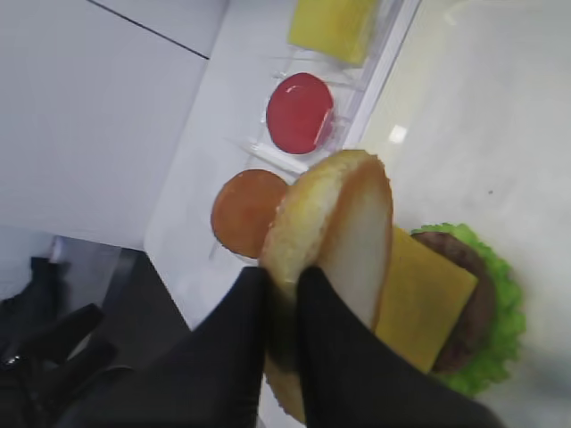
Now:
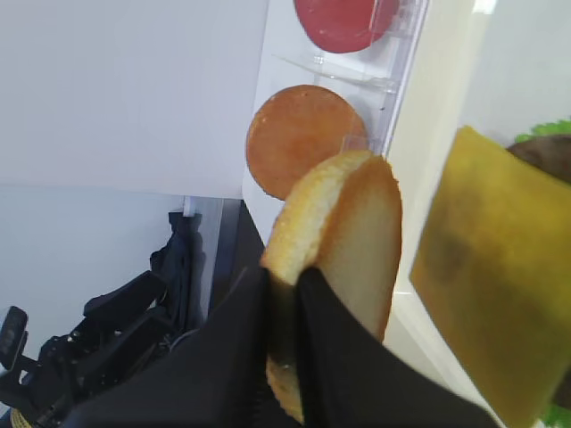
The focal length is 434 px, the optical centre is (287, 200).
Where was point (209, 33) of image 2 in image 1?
[143, 99]
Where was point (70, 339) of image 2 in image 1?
[12, 361]
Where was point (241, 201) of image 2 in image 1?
[141, 253]
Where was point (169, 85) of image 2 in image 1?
[95, 136]
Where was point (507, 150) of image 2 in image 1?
[410, 236]
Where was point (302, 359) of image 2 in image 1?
on the gripper
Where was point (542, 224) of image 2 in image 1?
[429, 275]
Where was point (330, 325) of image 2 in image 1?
on the gripper
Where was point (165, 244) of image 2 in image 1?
[20, 292]
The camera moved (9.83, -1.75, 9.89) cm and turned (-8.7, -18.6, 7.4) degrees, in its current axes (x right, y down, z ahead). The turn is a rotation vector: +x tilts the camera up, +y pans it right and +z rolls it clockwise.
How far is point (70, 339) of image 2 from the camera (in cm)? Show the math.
In image 1: (12, 361)
Lens distortion: small
Corrected for the turn = (12, 361) rotated by (8.7, 18.6, -7.4) degrees = (202, 294)
Disparity in x = 202 − 70 = 132 px
Pixels from centre = 202 − 287 = -85 px
Depth = (focal length × move right − pixels from centre × move ahead) ÷ disparity = (434 × 9.83 − (-85) × 9.89) ÷ 132 = (4266.22 − (-840.65)) ÷ 132 = 5106.87 ÷ 132 = 38.7 cm
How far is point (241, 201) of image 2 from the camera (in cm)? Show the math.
In image 1: (141, 253)
Lens distortion: small
Corrected for the turn = (141, 253) rotated by (8.7, 18.6, -7.4) degrees = (291, 194)
Disparity in x = 291 − 241 = 50 px
Pixels from centre = 291 − 287 = 4 px
Depth = (focal length × move right − pixels from centre × move ahead) ÷ disparity = (434 × 9.83 − 4 × 9.89) ÷ 50 = (4266.22 − 39.56) ÷ 50 = 4226.66 ÷ 50 = 84.5 cm
